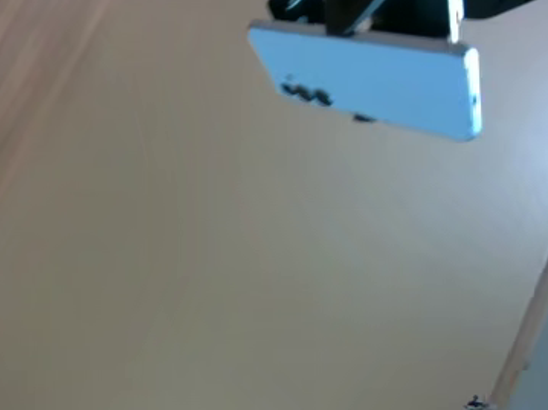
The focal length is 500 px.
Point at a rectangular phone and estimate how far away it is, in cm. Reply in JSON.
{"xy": [394, 78], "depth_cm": 27.8}
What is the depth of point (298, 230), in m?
0.67
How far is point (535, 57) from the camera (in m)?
0.77
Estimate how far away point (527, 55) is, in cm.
76.7
